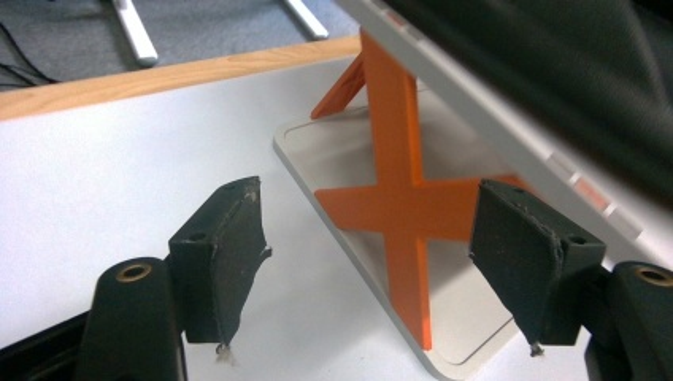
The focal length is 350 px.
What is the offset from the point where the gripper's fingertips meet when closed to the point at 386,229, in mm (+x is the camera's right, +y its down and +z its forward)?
(22, 17, 106)

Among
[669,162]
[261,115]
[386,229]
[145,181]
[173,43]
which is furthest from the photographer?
[173,43]

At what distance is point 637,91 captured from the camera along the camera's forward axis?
0.390 feet

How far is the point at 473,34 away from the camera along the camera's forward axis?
145mm

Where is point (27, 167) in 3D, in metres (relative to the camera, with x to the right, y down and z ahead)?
(-0.241, -0.018, 0.266)

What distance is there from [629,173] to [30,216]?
34.6cm

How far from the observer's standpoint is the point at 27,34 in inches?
44.77

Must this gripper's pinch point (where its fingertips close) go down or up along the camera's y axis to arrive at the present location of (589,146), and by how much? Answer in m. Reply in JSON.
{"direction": "up", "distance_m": 0.024}

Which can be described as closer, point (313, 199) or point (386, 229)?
point (386, 229)

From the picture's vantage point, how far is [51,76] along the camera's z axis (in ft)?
3.472

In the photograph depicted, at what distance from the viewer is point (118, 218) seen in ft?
0.845

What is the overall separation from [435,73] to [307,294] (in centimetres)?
17.7

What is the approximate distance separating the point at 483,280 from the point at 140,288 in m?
0.273

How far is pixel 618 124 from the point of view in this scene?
0.393ft

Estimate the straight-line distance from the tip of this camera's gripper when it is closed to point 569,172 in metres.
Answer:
0.074

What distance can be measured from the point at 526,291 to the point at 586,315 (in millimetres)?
12

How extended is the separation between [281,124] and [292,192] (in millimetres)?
75

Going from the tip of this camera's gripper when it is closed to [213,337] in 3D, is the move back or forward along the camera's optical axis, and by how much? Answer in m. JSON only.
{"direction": "back", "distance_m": 0.040}

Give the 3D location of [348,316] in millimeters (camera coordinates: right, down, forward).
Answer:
(8, 91, 249)

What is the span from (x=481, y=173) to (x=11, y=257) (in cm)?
39.3

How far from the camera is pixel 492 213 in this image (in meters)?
0.093

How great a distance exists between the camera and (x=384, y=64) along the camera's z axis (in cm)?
17.3

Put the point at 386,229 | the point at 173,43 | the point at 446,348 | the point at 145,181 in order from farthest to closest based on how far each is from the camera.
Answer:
1. the point at 173,43
2. the point at 145,181
3. the point at 446,348
4. the point at 386,229

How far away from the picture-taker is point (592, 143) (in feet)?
0.409

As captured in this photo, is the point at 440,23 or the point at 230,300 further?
the point at 440,23

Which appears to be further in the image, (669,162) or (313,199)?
(313,199)

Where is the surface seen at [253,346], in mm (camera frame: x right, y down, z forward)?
(-55, 102, 225)
